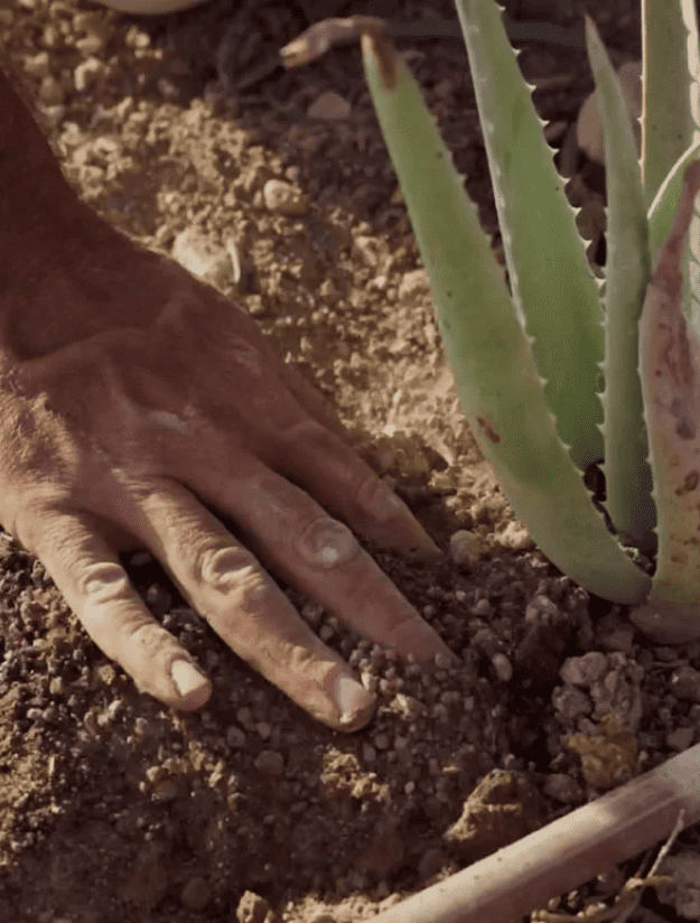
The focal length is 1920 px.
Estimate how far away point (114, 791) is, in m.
0.620
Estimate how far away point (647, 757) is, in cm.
61.8
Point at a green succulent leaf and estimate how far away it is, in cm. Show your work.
Pixel: (493, 339)
Opposite edges: (367, 35), (600, 595)
Size in the image = sqrt((600 - 367)^2 + (595 - 35)^2) = 607 px
True size: about 17.5 cm
Distance from the camera = focal length * true size / size in the image = 1920 * 17.5 / 607 = 55.4 cm
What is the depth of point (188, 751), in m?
0.620
